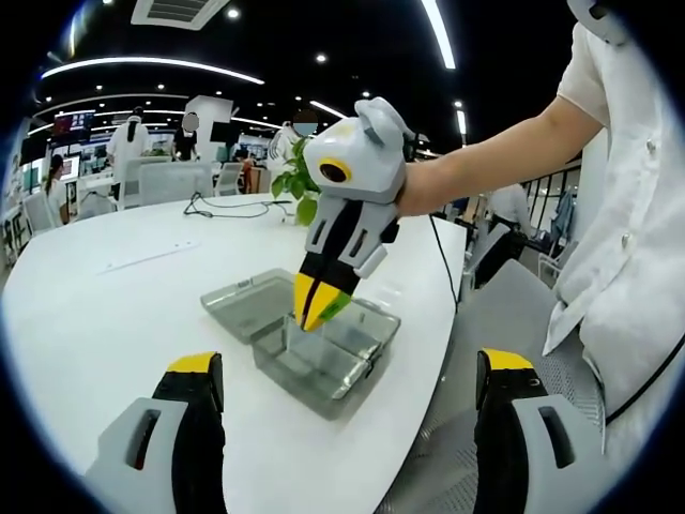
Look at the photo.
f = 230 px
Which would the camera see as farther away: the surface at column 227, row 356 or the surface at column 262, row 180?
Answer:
surface at column 262, row 180
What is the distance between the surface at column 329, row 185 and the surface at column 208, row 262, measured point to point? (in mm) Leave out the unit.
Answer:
360
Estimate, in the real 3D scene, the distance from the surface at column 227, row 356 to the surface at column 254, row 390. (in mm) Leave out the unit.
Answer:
59
